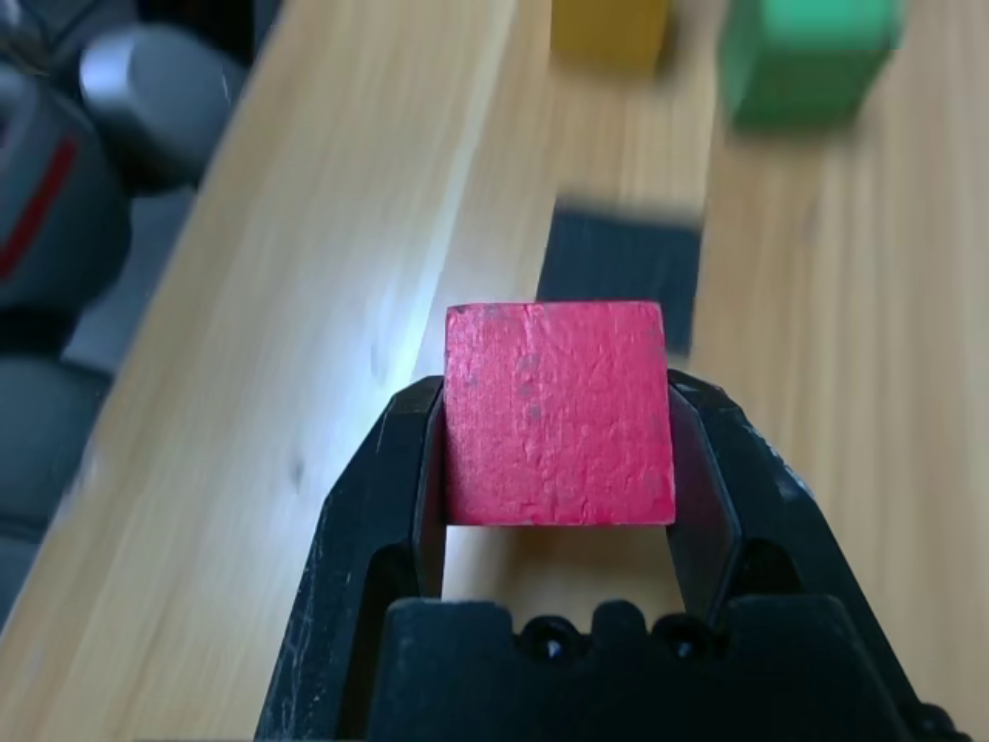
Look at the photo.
Before I do anything, I need to know how wide the red block near column 557, row 411 is.
roughly 0.041 m
How far does the camera sit from the red block near column 557, row 411?
roughly 0.112 m
